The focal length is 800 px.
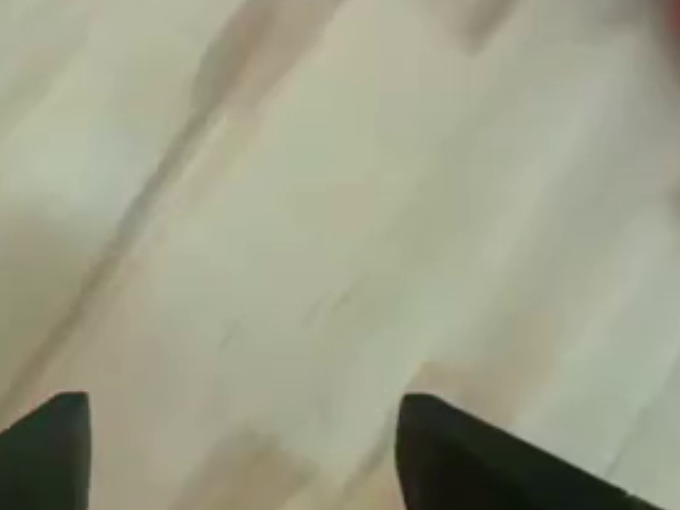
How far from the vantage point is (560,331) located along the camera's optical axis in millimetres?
283

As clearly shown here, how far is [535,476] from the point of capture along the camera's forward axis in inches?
3.30

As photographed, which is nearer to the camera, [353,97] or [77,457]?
[77,457]

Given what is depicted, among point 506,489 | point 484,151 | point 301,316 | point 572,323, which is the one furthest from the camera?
point 572,323

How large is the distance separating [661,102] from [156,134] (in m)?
0.176

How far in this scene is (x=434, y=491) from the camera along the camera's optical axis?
9.8cm

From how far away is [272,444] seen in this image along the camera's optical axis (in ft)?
0.763

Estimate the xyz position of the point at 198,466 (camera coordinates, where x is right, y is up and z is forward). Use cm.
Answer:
(-4.0, -6.0, 22.2)

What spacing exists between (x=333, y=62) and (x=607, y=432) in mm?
163

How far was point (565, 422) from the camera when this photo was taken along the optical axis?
28.8 centimetres

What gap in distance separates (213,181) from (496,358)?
113mm

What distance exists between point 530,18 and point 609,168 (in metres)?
0.058

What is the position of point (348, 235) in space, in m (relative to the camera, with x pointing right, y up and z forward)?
(0.001, 0.006, 0.238)

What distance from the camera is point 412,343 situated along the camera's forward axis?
25.4 centimetres

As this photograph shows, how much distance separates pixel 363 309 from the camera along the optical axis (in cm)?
24.3

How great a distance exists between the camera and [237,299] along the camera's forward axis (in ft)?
0.730

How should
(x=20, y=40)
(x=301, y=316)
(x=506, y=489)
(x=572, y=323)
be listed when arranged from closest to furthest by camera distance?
(x=506, y=489) < (x=20, y=40) < (x=301, y=316) < (x=572, y=323)

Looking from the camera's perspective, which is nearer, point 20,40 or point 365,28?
point 20,40

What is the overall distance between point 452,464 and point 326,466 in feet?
0.513

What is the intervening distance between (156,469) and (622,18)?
204 mm

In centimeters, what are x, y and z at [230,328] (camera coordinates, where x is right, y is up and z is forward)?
(-3.1, -2.1, 22.2)

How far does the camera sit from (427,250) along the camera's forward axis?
9.95 inches

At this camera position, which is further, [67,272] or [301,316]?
[301,316]
